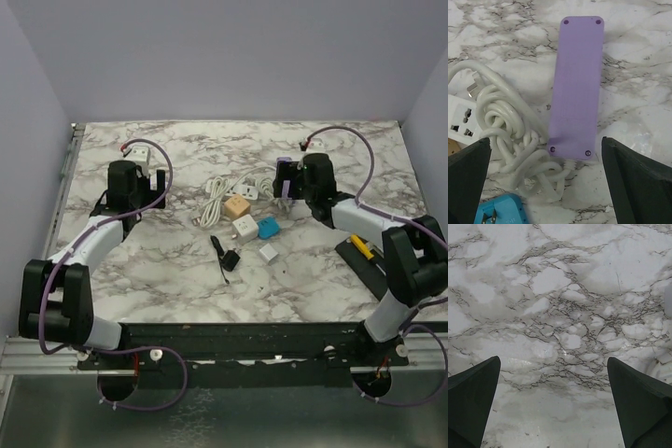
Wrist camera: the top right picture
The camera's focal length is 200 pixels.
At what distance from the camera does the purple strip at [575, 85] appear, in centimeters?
The camera is 21.2 centimeters from the purple strip at [575, 85].
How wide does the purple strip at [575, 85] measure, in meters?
I'd put it at 0.048 meters.
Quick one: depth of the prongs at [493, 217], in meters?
Close to 0.216 meters.
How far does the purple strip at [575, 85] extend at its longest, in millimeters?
Somewhere around 158 millimeters.
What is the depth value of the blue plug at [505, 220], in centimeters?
It's about 21.6 centimeters away.
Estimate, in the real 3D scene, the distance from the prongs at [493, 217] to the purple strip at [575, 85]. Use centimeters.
Approximately 16.8 centimeters.
